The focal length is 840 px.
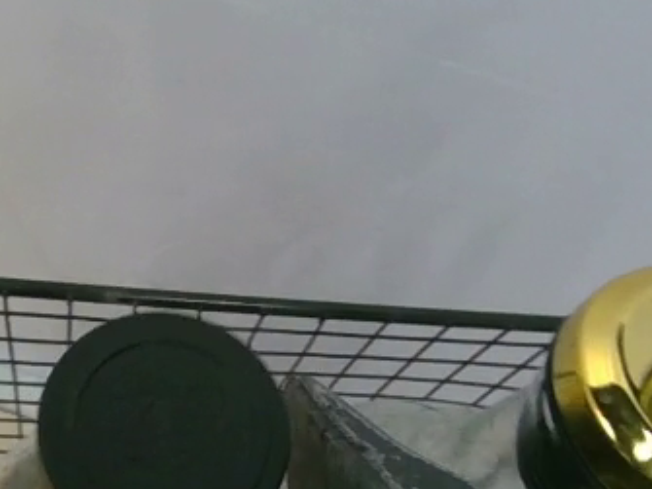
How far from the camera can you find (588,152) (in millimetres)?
238

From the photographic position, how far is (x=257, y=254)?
295mm

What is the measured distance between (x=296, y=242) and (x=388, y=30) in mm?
92

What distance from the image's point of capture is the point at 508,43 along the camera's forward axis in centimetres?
21.4

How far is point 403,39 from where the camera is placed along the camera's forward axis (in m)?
0.22

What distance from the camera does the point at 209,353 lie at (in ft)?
0.35

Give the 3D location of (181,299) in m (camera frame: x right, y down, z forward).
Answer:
(-0.030, 0.011, 0.171)

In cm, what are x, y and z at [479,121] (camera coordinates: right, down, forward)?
(3.8, -3.2, 23.4)

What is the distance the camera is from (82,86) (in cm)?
24.6

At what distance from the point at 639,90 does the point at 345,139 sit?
7.3cm

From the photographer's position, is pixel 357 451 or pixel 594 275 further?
pixel 594 275

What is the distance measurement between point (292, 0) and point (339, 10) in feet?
0.04

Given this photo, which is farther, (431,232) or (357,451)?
(431,232)

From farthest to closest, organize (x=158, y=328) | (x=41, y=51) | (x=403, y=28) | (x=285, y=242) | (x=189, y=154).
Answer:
(x=285, y=242)
(x=189, y=154)
(x=41, y=51)
(x=403, y=28)
(x=158, y=328)

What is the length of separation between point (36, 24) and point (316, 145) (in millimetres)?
87

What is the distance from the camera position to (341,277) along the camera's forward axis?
0.30 metres

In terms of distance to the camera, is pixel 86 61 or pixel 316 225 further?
pixel 316 225

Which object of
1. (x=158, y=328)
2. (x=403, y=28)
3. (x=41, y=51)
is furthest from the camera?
(x=41, y=51)

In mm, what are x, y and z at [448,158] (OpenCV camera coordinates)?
(32, -23, 247)

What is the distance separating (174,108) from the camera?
0.25m

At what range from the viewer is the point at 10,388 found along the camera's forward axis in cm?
36.5

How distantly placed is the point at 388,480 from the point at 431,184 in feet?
0.54
